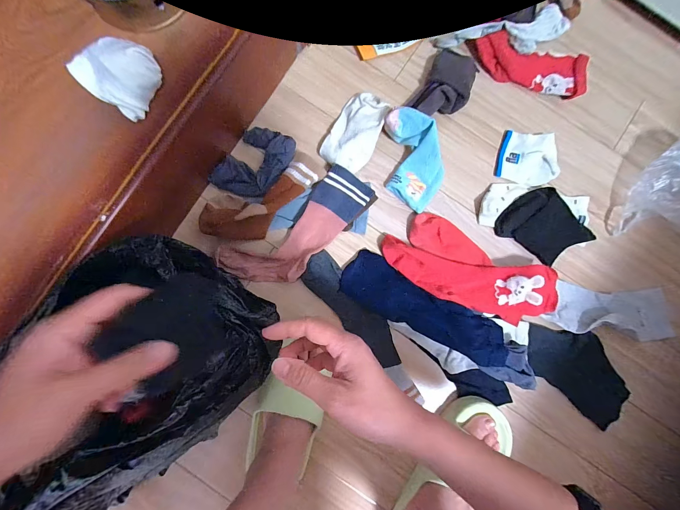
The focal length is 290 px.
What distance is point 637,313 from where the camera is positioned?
492 millimetres

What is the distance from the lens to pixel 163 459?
12.68 inches

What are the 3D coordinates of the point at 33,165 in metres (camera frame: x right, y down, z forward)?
(-0.370, -0.108, 0.351)

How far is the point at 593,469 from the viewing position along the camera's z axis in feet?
1.625

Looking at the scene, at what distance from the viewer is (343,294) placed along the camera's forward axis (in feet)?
1.595

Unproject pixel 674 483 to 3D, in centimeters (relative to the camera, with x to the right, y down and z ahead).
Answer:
(54.3, 37.2, 47.3)

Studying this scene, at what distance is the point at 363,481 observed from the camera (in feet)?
1.541

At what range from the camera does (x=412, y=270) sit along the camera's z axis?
474 mm

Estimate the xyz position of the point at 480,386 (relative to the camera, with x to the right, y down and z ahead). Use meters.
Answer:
(0.235, 0.220, 0.487)

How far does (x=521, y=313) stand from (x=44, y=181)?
0.689 m

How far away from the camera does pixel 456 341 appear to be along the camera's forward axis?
1.506 ft

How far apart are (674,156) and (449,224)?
1.214 ft

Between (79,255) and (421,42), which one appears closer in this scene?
(79,255)

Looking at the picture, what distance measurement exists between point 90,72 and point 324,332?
1.288 ft

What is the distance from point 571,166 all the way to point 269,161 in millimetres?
535

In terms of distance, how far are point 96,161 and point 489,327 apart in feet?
1.948

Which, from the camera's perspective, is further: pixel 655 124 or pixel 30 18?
pixel 655 124

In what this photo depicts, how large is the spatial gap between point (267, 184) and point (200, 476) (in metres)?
0.474

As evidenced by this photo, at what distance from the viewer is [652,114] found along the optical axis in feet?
1.743

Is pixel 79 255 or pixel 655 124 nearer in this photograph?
pixel 79 255

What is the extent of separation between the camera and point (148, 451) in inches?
12.36
